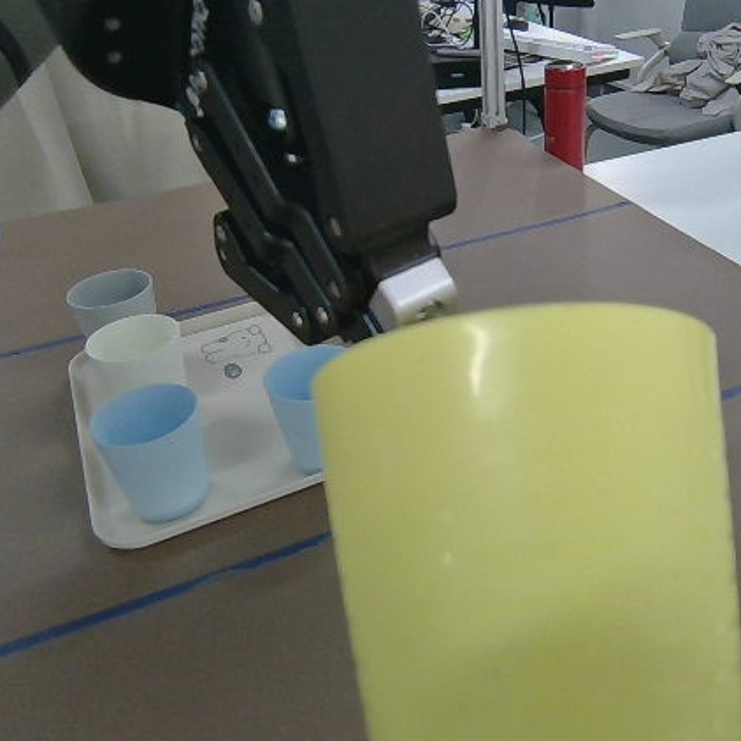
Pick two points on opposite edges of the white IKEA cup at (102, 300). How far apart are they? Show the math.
Actual span ≈ 7.3 cm
Edges: (73, 310), (151, 284)
Apparent span = √((151 − 73)² + (310 − 284)²) = 82 px
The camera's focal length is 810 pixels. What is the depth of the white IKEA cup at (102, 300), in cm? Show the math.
Distance from the camera = focal length × actual span ÷ apparent span = 810 × 7.3 ÷ 82 = 72.1 cm
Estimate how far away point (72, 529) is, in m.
0.615
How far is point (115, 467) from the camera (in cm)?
57.7
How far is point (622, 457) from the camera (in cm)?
14.9
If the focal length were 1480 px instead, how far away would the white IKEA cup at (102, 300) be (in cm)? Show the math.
Distance from the camera = focal length × actual span ÷ apparent span = 1480 × 7.3 ÷ 82 = 131.8 cm
